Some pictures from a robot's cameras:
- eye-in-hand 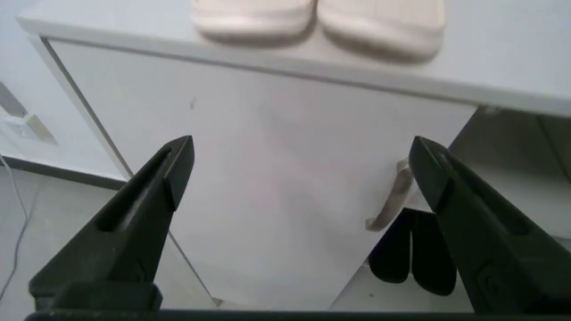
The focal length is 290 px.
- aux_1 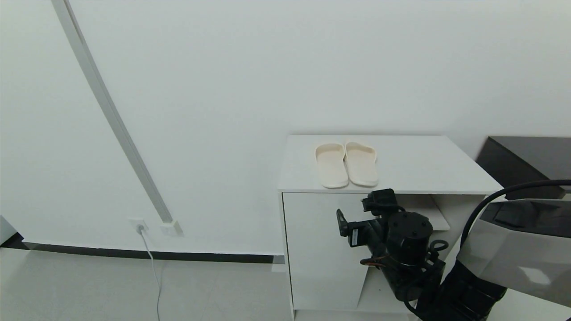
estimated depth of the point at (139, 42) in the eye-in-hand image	17.3 centimeters
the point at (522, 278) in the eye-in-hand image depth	6.6 centimeters
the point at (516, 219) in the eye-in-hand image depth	7.8 centimeters
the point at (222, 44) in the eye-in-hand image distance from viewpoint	17.2 centimeters
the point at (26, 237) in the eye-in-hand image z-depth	85.8 centimeters
